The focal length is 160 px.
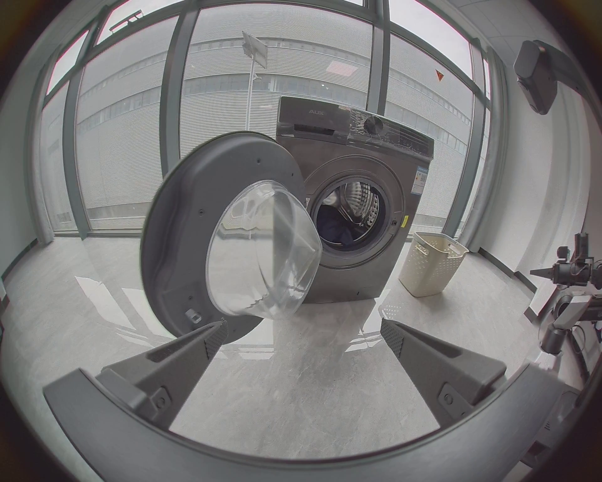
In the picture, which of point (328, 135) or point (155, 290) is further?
point (328, 135)

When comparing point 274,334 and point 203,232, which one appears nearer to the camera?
point 203,232

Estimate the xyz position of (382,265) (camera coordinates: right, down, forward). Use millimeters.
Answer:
(387, 120, 712)

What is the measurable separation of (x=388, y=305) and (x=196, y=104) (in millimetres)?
1821

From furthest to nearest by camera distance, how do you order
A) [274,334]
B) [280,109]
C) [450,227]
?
[450,227], [274,334], [280,109]

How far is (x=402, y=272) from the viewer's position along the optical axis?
0.97m

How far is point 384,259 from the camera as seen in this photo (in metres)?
0.69

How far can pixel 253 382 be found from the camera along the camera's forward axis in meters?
0.44

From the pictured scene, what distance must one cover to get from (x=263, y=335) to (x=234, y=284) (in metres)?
0.49

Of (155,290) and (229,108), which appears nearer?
(155,290)

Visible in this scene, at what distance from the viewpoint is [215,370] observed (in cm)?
44.6

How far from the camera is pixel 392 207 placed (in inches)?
22.79

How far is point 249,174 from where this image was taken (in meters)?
0.23

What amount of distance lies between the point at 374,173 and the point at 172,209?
22.36 inches

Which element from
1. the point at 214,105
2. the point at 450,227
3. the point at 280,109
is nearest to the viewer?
the point at 280,109

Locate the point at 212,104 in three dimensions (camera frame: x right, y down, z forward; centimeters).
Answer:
(-62.2, -95.8, 84.9)

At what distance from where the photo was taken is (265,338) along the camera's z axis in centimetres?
60.2

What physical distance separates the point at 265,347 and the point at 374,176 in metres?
0.76

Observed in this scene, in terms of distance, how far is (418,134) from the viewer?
1.444 ft

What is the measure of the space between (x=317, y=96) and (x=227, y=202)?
1236 millimetres

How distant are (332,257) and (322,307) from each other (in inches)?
11.56

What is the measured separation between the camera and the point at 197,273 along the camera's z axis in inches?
7.68

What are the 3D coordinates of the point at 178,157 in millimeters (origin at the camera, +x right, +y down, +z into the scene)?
(-922, -627, 964)
